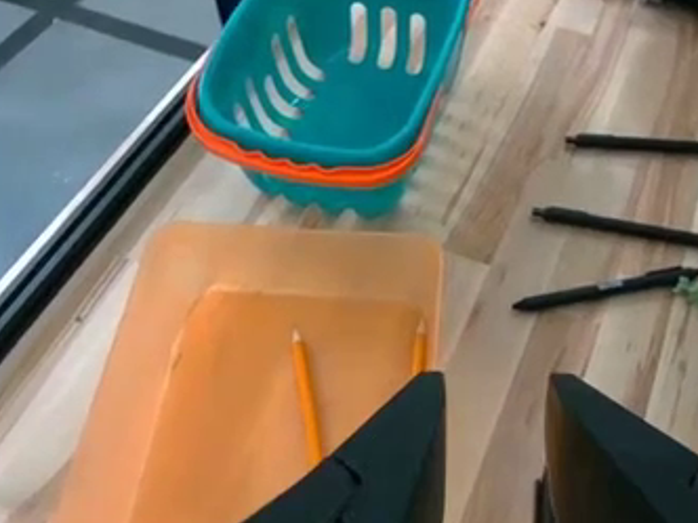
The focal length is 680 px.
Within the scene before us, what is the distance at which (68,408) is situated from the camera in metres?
0.457

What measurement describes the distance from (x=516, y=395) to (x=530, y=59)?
1.090ft

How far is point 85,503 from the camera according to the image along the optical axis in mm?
378

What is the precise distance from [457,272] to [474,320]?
0.136ft

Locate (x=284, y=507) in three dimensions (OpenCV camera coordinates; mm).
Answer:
(-6, 24, 66)

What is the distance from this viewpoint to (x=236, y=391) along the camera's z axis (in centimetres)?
45.1

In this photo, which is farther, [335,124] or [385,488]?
[335,124]

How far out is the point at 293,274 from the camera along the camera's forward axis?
1.566ft

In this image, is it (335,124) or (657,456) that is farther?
(335,124)

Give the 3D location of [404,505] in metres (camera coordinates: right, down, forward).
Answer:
(0.006, 0.024, 0.067)

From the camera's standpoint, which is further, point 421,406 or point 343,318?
point 343,318

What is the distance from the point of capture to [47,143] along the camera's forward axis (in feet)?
6.104

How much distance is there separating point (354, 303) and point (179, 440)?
143 millimetres

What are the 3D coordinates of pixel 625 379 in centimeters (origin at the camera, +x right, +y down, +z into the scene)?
(18.5, 7.9, 43.2)

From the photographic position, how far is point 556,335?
1.494 ft

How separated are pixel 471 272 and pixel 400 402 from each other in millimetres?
405

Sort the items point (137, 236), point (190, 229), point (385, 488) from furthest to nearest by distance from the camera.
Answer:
point (137, 236)
point (190, 229)
point (385, 488)

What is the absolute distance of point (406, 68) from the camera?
60.9 cm

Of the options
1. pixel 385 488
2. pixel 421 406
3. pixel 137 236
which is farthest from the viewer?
pixel 137 236

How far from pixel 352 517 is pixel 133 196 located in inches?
20.40

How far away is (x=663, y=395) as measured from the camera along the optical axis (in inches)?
16.64

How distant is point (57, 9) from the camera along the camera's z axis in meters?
2.187

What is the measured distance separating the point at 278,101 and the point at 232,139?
0.429 ft
